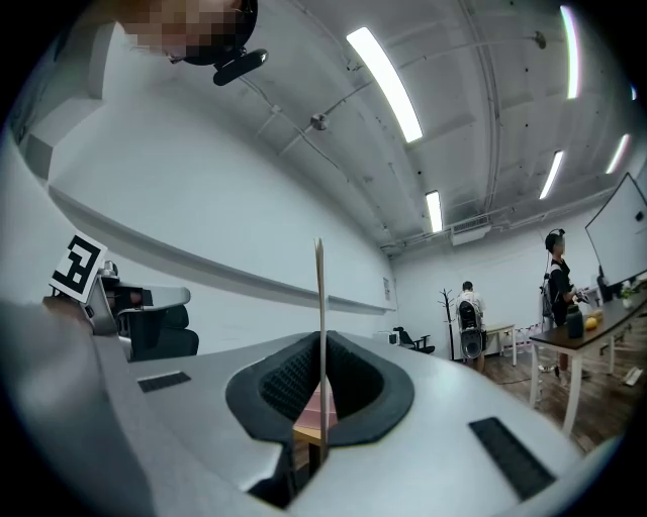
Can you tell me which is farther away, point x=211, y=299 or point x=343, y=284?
Point x=343, y=284

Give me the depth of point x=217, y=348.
0.90 meters

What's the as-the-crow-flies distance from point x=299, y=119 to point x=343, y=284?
2.31 meters

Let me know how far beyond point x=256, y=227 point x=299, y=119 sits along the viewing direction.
0.23 meters

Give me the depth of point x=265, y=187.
1.50 meters

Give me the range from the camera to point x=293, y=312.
1.56 meters

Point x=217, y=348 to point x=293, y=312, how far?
0.82 meters

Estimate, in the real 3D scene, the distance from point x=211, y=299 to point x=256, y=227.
0.71 meters

